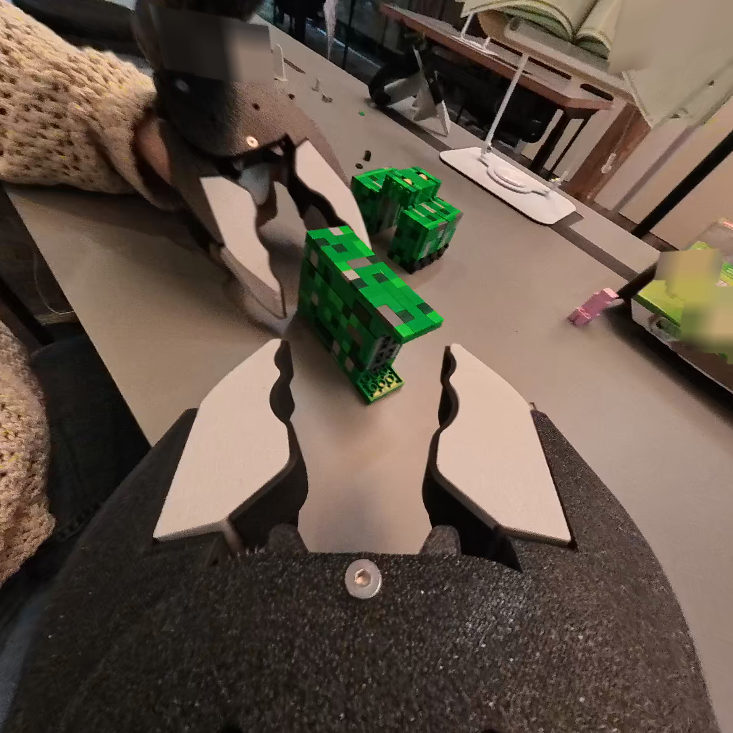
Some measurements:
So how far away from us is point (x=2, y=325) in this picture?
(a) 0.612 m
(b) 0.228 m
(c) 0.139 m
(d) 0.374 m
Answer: b
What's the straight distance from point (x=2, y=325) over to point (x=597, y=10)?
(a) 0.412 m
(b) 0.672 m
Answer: b
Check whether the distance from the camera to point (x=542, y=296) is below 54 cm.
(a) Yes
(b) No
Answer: a
